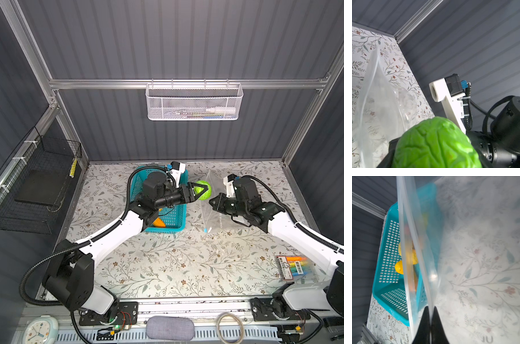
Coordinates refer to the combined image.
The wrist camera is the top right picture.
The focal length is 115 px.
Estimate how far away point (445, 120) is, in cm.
8.4
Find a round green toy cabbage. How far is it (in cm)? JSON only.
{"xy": [436, 155], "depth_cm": 6.4}
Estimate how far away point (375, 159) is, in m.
0.317
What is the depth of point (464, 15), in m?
0.581
